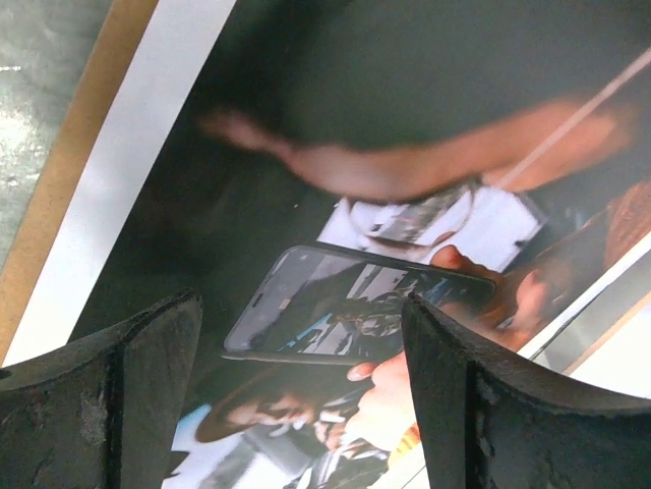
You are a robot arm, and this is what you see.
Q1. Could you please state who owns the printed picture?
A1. The photo cannot show that.

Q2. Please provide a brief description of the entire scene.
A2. Two dark gripper fingers extend over a printed picture with a white border. The picture shows a hand holding a smartphone, together with a blurred arm and other people. A brown strip and a grey, scuffed surface are visible beyond the border at the upper left.

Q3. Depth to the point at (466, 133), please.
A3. around 16.8 centimetres

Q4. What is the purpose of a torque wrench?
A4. A torque wrench is used to tighten a fastener to a specified torque.

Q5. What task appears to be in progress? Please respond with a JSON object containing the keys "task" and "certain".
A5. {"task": "positioning an open gripper over a printed picture, possibly to pick it up", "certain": false}

